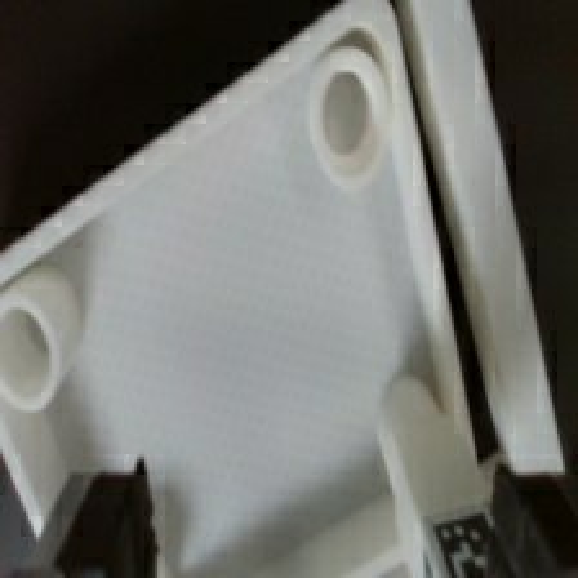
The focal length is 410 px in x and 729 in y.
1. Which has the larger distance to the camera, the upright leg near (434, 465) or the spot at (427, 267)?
The spot at (427, 267).
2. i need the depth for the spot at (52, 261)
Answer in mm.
206 millimeters.
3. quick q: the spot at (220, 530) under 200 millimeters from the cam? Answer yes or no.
No.
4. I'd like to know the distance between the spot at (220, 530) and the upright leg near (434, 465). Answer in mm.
125 millimeters.
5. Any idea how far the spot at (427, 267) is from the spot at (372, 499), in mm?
83 millimeters.
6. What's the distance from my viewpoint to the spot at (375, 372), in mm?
223 millimeters.
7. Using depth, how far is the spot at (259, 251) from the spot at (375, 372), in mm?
74 millimeters.
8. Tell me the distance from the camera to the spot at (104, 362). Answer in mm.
217 millimeters.
